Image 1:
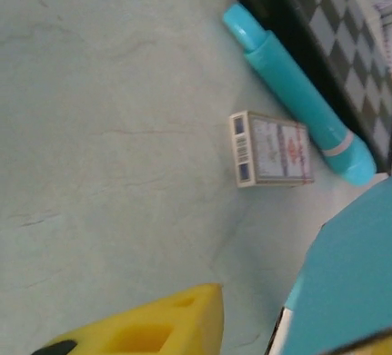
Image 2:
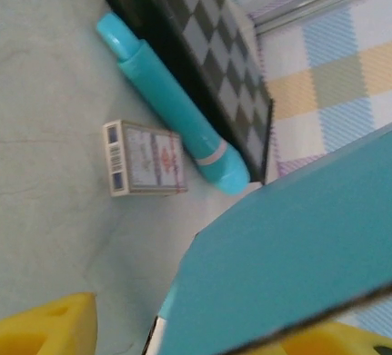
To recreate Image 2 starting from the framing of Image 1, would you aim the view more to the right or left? right
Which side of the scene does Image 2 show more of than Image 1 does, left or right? right
